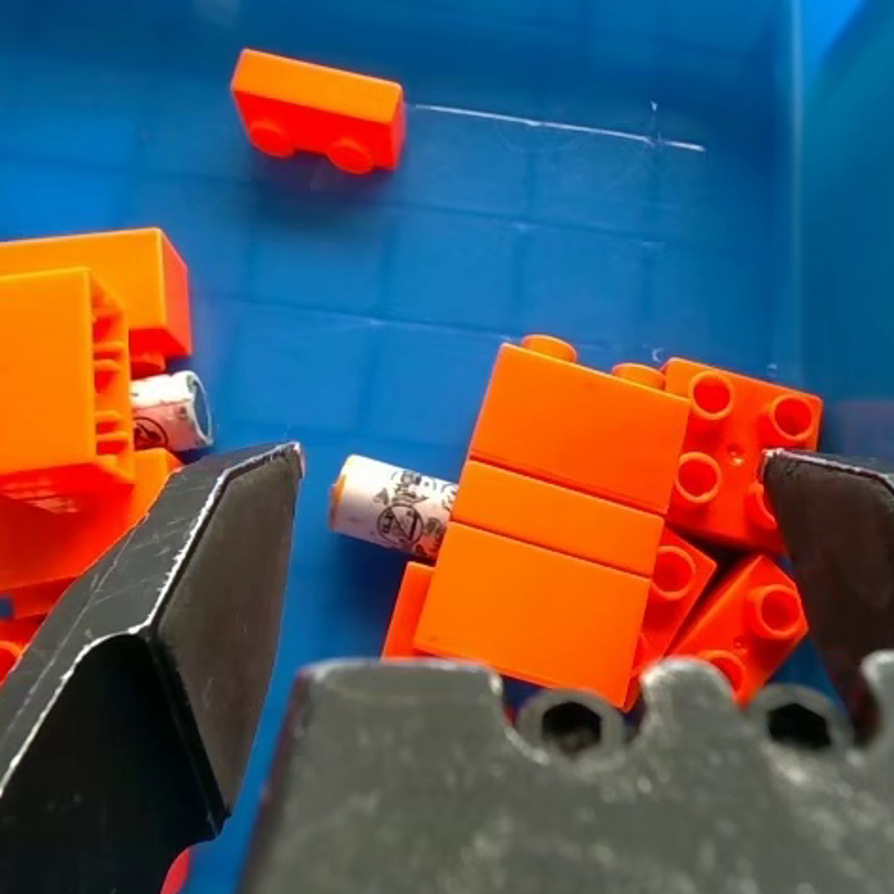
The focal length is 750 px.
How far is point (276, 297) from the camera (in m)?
0.156
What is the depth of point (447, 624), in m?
0.122
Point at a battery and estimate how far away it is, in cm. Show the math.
Pixel: (388, 505)
Edges: (379, 543), (401, 467)
Apparent size = sqrt((401 - 379)**2 + (543 - 467)**2) = 79 px
Actual size ~ 1.4 cm
Distance = focal length * actual size / apparent size = 750 * 1.4 / 79 = 13.3 cm
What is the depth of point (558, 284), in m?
0.165
